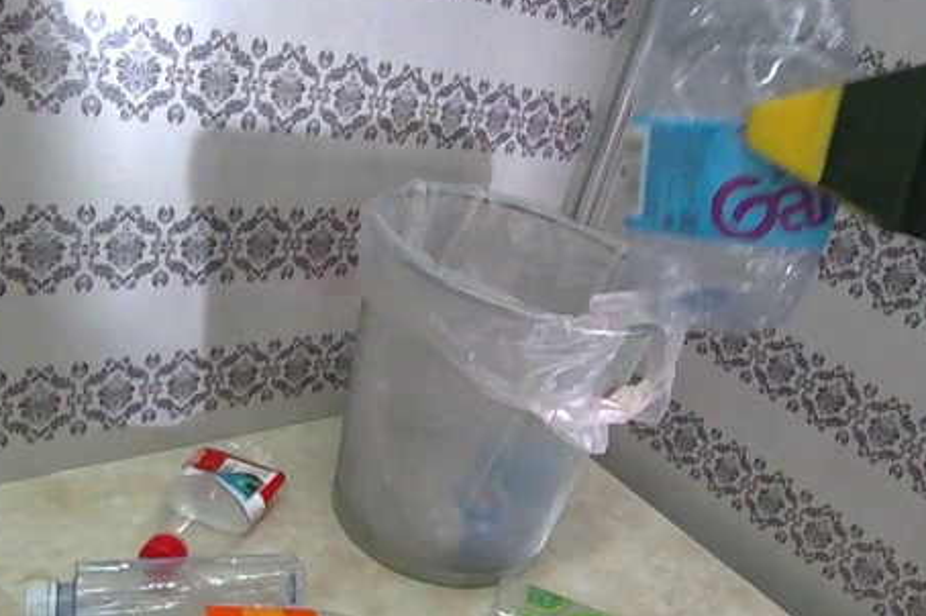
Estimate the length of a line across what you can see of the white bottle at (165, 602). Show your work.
True size ~ 18.0 cm
Edges: (25, 607), (300, 599)
Apparent size = sqrt((300 - 25)**2 + (607 - 599)**2) = 275 px
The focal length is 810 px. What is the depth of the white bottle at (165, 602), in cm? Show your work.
Distance = focal length * true size / apparent size = 810 * 18.0 / 275 = 53.0 cm
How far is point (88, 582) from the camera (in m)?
0.532
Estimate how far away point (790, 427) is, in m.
0.840
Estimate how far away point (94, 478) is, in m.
0.687
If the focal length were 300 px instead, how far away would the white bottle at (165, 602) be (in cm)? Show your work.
Distance = focal length * true size / apparent size = 300 * 18.0 / 275 = 19.6 cm
